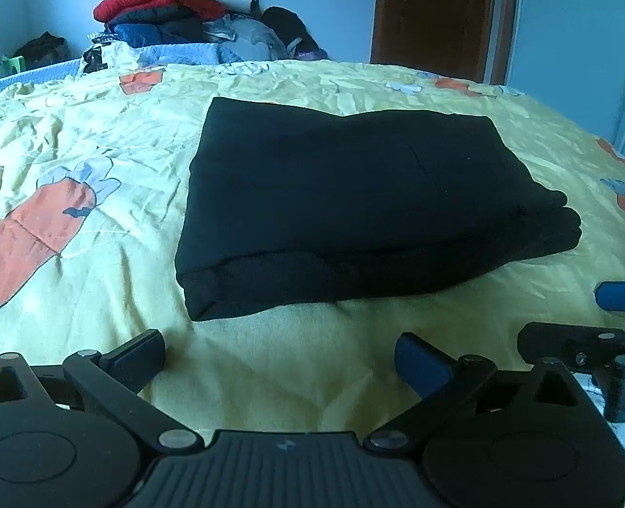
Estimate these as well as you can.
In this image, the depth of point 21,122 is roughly 338 mm.
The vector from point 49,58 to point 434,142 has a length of 2748 mm.
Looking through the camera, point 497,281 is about 191 mm away.
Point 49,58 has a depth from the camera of 1736 mm.
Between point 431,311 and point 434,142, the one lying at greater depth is point 434,142.
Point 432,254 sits 181 mm from the camera.
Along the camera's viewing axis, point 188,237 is 166 mm out.
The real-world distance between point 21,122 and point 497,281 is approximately 550 mm.
